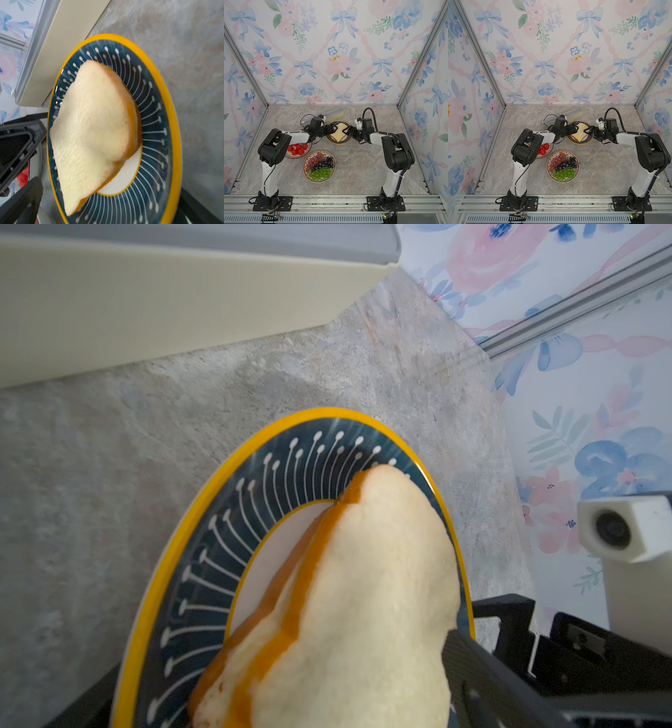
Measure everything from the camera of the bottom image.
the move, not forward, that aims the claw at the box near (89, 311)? Left: 56 mm, up: 92 mm
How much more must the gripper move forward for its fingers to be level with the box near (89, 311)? 19 mm
